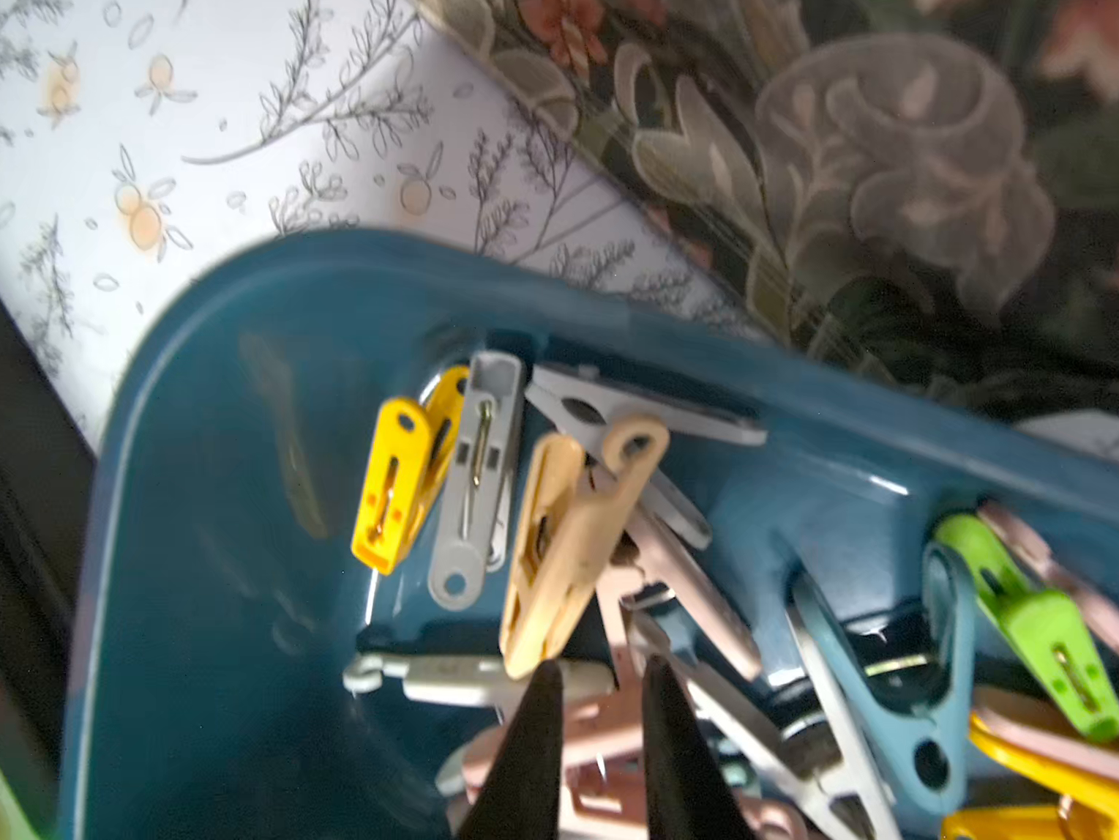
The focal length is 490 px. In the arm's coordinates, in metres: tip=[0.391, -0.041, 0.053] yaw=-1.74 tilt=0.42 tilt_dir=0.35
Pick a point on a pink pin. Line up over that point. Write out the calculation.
Pink pin: at (591, 720)
Going straight down, the gripper lands at: (620, 622)
Gap right in the image ≈ -0.006 m
Gap up in the image ≈ -0.021 m
Image right, in the arm's axes = (cos(yaw), sin(yaw)) = (cos(-1.74), sin(-1.74)) = (-0.168, -0.986)
Image up, in the arm's axes = (-sin(yaw), cos(yaw)) = (0.986, -0.168)
Move = gap right × image right + gap up × image up = -0.006 × (-0.168, -0.986) + (-0.021) × (0.986, -0.168) = (-0.020, 0.009) m
New position = tip + move = (0.391, -0.041) + (-0.020, 0.009) = (0.371, -0.032) m
Length of the move = √((-0.020)² + 0.009²) = 0.022 m
Lined up before moving (within 0.02 m)? 0.022 ≥ 0.02, so no
